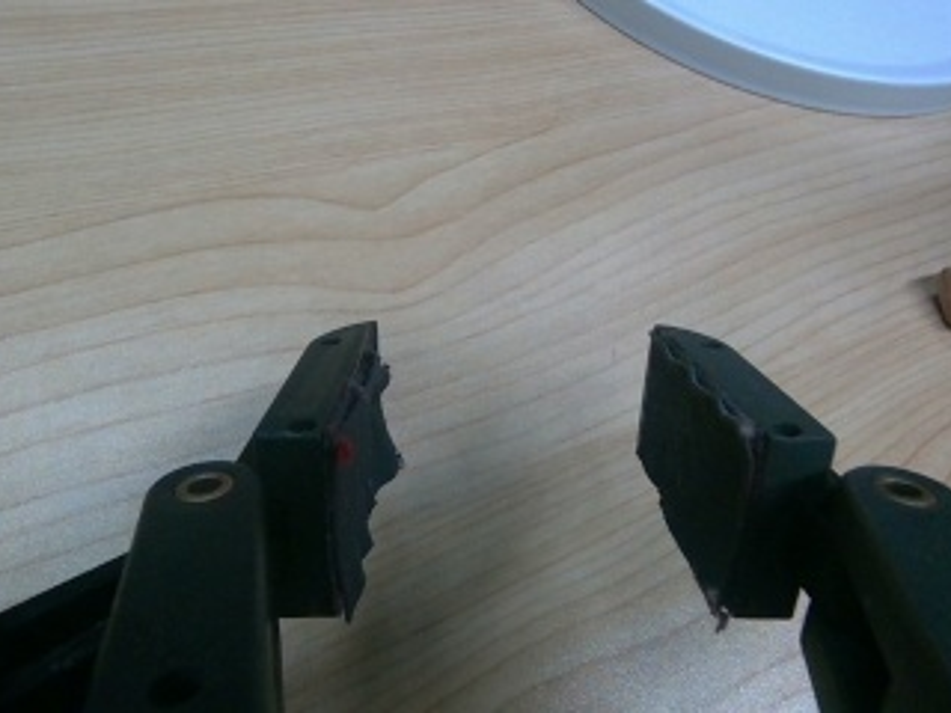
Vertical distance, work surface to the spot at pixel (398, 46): 0 mm.
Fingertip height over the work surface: 26 mm.
